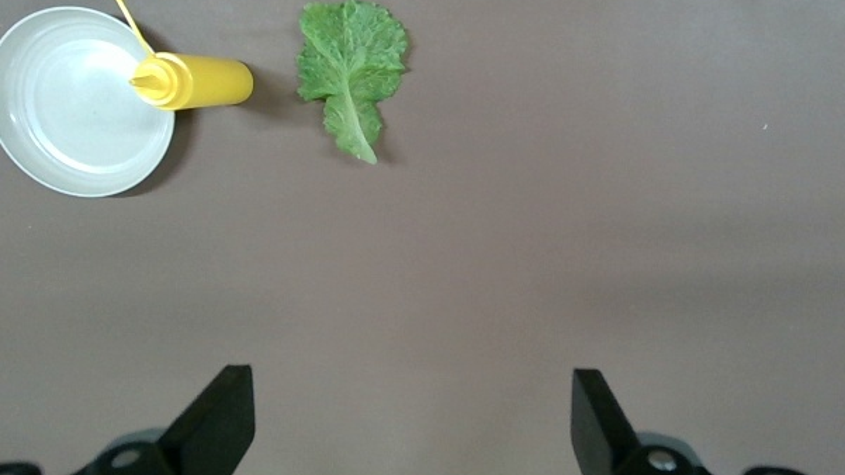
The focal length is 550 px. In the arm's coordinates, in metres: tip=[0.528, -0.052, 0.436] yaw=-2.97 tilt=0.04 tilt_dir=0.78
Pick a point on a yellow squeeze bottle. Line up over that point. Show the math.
Yellow squeeze bottle: at (170, 82)
Spot straight below the gripper: (451, 183)
Error right in the image ≈ -0.222 m
Error up in the image ≈ 0.105 m
Image right, in the arm's axes = (cos(yaw), sin(yaw)) = (cos(-2.97), sin(-2.97)) = (-0.985, -0.171)
Image up, in the arm's axes = (-sin(yaw), cos(yaw)) = (0.171, -0.985)
Move = error right · image right + error up · image up = -0.222 · (-0.985, -0.171) + 0.105 · (0.171, -0.985) = (0.237, -0.065) m
New position = tip + move = (0.528, -0.052) + (0.237, -0.065) = (0.765, -0.117) m
Distance to move = √(0.237² + (-0.065)²) = 0.246 m
Already lined up (within 0.02 m)? 0.246 ≥ 0.02, so no
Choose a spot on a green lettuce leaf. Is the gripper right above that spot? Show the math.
Green lettuce leaf: at (352, 55)
Spot straight below the gripper: (451, 183)
Error right in the image ≈ -0.100 m
Error up in the image ≈ 0.137 m
Image right, in the arm's axes = (cos(yaw), sin(yaw)) = (cos(-2.97), sin(-2.97)) = (-0.985, -0.171)
Image up, in the arm's axes = (-sin(yaw), cos(yaw)) = (0.171, -0.985)
Move = error right · image right + error up · image up = -0.100 · (-0.985, -0.171) + 0.137 · (0.171, -0.985) = (0.122, -0.118) m
New position = tip + move = (0.528, -0.052) + (0.122, -0.118) = (0.650, -0.170) m
Distance to move = √(0.122² + (-0.118)²) = 0.170 m
Lined up (within 0.02 m)? 0.170 ≥ 0.02, so no
